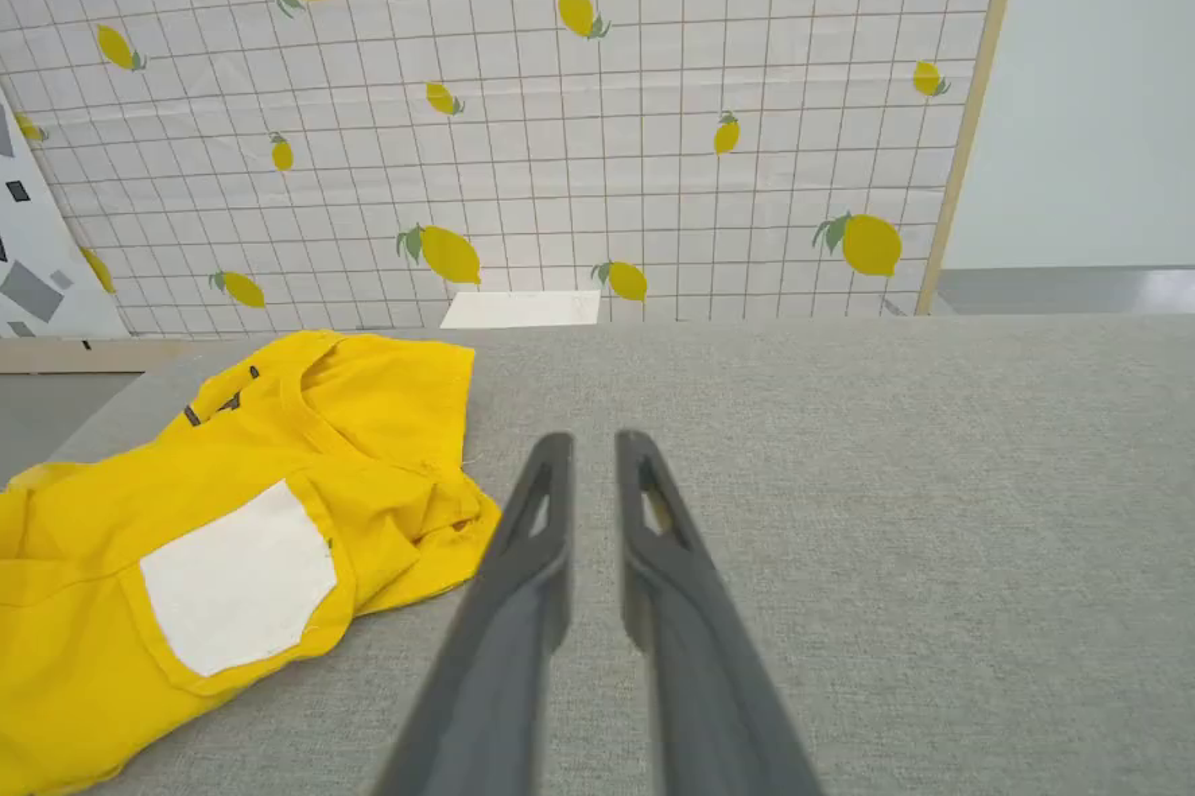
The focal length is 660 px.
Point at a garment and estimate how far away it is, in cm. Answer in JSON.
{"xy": [167, 569], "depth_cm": 23.0}
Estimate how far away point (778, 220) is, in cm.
88.1
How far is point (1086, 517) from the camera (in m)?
0.26
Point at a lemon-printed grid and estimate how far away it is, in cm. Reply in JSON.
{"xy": [574, 171], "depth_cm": 86.5}
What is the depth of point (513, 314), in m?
0.93
